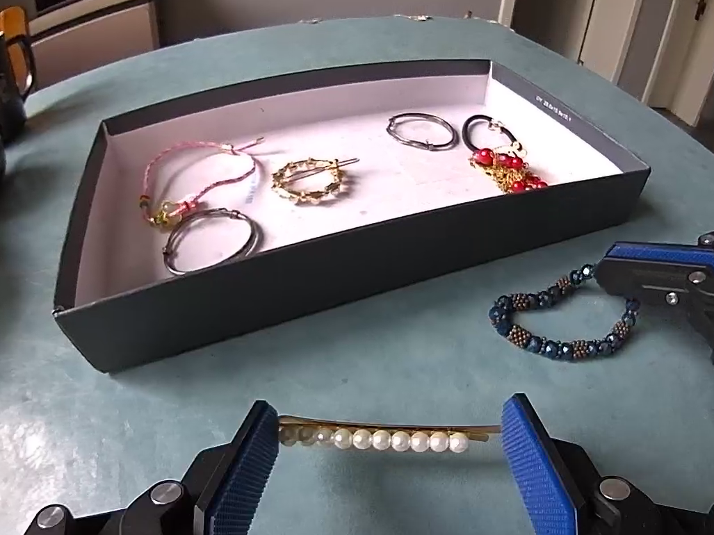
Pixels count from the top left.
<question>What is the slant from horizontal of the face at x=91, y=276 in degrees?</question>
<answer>86 deg</answer>
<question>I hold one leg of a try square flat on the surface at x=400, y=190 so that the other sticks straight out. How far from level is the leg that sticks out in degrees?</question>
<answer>89 deg</answer>
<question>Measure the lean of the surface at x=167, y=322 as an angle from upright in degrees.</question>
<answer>2 deg</answer>
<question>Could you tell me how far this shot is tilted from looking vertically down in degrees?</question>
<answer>45 deg</answer>
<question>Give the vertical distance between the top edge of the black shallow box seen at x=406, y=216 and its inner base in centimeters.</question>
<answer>4 cm</answer>
